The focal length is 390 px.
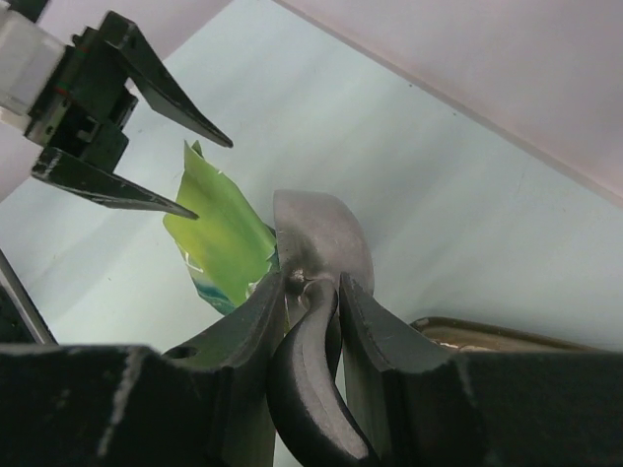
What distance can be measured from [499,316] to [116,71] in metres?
0.491

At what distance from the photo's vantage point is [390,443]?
0.062 meters

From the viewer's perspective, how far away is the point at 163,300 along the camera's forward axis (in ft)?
1.957

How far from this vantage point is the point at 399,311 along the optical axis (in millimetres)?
519

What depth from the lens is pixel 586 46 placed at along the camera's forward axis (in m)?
0.399

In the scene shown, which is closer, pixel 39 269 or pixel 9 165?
pixel 39 269

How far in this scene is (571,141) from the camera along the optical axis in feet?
1.629

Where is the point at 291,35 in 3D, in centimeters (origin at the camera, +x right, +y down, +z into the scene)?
(-3.9, -38.2, 74.5)

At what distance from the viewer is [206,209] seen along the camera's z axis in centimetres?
35.9

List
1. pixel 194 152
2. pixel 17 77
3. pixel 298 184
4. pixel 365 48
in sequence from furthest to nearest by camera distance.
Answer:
pixel 365 48
pixel 298 184
pixel 194 152
pixel 17 77

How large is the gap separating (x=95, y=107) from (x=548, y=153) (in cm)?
55.8

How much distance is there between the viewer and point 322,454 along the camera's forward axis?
0.074 m

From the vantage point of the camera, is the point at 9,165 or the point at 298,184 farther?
the point at 9,165

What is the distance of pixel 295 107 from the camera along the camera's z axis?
0.679 metres

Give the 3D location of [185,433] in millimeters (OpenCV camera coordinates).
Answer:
(-15, 25, 47)

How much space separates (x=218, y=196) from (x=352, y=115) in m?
0.376

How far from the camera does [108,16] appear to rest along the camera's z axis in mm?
241

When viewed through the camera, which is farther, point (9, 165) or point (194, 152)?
point (9, 165)

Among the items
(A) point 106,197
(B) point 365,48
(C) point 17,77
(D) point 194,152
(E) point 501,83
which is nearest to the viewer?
(C) point 17,77

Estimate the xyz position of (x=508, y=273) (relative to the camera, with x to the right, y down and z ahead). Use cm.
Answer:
(26.2, 5.3, 50.7)

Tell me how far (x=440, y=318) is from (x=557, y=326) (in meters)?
0.161

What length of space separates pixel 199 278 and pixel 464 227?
0.366 m

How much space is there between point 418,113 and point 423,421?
2.088ft
